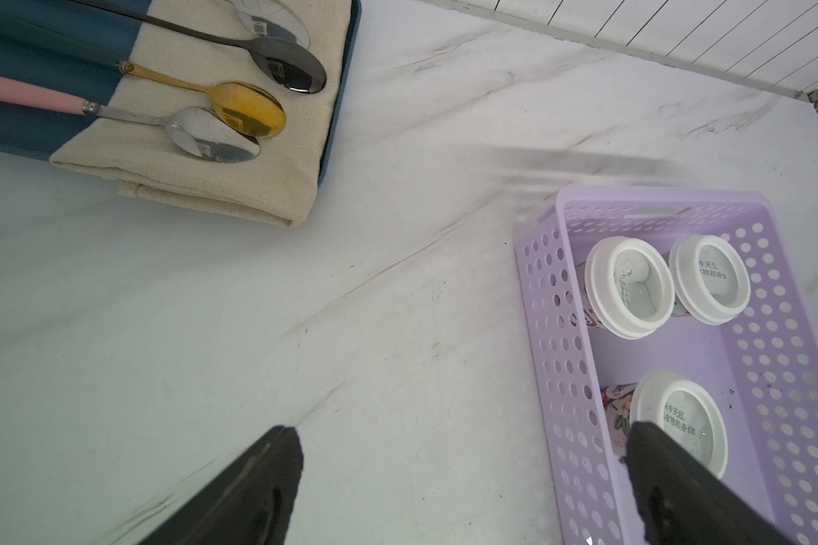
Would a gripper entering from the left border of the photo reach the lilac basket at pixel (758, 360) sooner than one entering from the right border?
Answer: no
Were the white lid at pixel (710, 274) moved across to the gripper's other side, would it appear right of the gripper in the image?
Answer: no
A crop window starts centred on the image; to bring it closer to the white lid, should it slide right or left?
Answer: right
